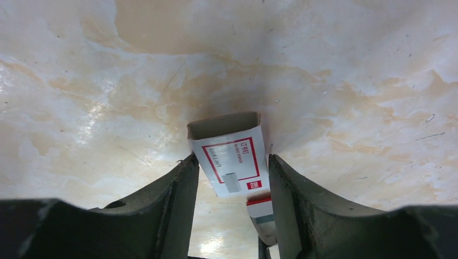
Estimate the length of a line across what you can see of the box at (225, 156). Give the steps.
Physical size ≈ 3.7 cm
Edges: (198, 160), (264, 151)
Size in pixels = √((264 − 198)² + (160 − 151)²) = 67 px
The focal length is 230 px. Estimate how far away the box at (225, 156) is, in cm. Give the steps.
Distance = focal length × physical size ÷ size in pixels = 230 × 3.7 ÷ 67 = 12.7 cm
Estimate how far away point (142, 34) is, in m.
0.09
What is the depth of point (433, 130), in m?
0.15
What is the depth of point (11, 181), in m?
0.15
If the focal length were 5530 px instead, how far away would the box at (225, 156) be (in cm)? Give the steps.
Distance = focal length × physical size ÷ size in pixels = 5530 × 3.7 ÷ 67 = 305.4 cm
